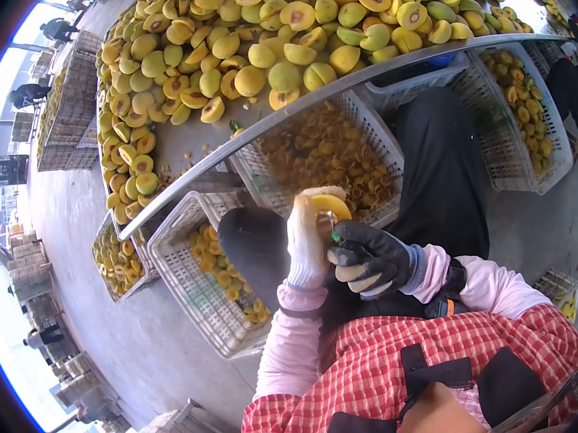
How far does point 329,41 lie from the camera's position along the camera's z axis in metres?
0.31

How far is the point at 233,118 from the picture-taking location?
411 millimetres

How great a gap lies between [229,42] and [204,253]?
752 millimetres

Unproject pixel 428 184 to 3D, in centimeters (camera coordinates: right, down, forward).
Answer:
(21.5, -5.0, 29.5)

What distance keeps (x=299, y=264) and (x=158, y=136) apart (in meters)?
0.48

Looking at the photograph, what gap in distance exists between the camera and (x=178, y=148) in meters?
0.45

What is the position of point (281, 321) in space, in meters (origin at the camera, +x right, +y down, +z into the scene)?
(-0.013, 0.158, 0.311)

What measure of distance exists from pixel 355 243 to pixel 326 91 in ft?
0.79

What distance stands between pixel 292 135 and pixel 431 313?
674 mm

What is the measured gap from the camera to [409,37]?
25.7 centimetres

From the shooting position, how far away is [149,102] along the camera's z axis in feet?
1.29

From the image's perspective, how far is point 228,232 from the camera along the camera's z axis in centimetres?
48.5

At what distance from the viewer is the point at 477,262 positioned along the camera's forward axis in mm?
238

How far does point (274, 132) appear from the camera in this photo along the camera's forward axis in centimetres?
74.9

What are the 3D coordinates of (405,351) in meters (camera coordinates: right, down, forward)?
(0.128, 0.154, 0.191)

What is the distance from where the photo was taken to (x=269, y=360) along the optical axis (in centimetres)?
30.1
